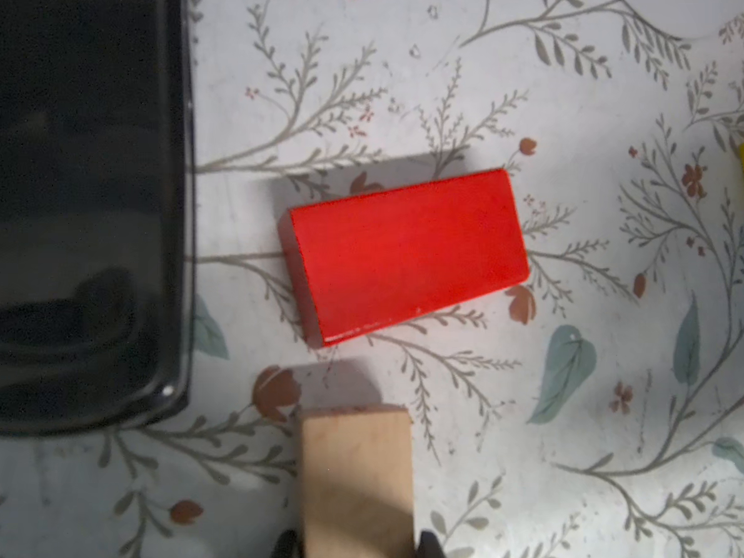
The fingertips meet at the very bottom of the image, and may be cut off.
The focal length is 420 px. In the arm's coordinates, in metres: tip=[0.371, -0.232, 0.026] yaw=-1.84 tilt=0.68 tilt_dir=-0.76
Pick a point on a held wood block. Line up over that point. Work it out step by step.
Held wood block: pixel (355, 495)
Where the gripper would land: (357, 554)
Gap right in the image: about -0.005 m
Gap up in the image: about 0.015 m
Image right, in the arm's axes = (cos(yaw), sin(yaw)) = (cos(-1.84), sin(-1.84)) = (-0.266, -0.964)
Image up, in the arm's axes = (-sin(yaw), cos(yaw)) = (0.964, -0.266)
Move = gap right * image right + gap up * image up = -0.005 * (-0.266, -0.964) + 0.015 * (0.964, -0.266) = (0.016, 0.001) m
Target = tip + move = (0.371, -0.232) + (0.016, 0.001) = (0.387, -0.231) m
Distance to move = sqrt(0.016^2 + 0.001^2) = 0.016 m
Lined up already (within 0.02 m)? 0.016 < 0.02, so yes
